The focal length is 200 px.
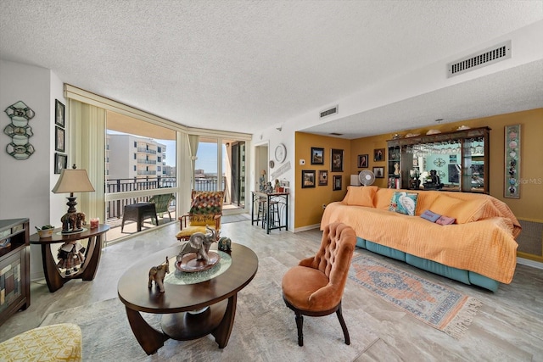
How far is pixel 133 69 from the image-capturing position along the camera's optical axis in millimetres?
2387

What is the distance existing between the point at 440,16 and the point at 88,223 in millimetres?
4991

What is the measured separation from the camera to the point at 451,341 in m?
1.59

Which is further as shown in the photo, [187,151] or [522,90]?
[187,151]

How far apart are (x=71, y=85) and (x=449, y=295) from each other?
5.60m

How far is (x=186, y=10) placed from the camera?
1542 millimetres

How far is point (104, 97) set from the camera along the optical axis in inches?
130

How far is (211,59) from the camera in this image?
2.19m

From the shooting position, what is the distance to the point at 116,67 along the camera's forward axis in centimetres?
236

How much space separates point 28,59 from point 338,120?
4.19 meters

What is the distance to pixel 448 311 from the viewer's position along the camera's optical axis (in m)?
1.93

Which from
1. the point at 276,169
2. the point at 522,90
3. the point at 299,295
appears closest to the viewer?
the point at 299,295

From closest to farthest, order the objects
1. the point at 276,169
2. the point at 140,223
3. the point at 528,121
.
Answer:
the point at 528,121 → the point at 140,223 → the point at 276,169

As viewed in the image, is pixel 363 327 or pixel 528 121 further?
pixel 528 121

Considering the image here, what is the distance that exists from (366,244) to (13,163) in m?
4.91

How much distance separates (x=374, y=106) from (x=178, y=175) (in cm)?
467

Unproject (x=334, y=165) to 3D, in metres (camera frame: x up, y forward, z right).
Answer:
(0.41, 5.22, 1.68)

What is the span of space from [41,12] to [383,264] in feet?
15.1

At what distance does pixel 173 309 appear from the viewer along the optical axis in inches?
46.1

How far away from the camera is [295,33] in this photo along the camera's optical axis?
178 cm

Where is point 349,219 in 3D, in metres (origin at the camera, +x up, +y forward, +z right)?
(-0.70, 3.63, 1.43)

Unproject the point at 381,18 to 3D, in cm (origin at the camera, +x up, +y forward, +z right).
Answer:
(132, 160, 89)

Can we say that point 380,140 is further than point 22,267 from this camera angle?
Yes
